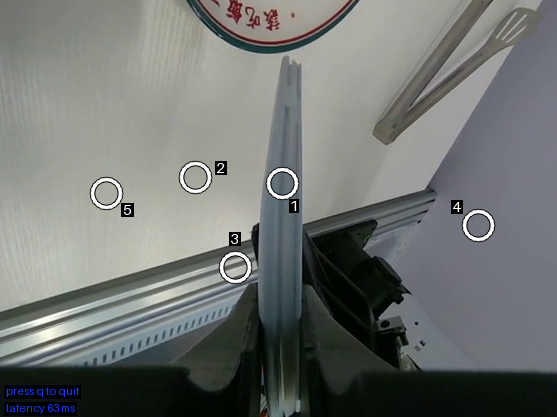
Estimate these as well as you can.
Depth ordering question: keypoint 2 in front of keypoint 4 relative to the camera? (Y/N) Y
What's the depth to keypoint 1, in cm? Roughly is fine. 11 centimetres
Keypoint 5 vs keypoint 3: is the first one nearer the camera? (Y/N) Y
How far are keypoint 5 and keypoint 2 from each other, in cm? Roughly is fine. 8 centimetres
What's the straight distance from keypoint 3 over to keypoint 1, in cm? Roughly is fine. 44 centimetres
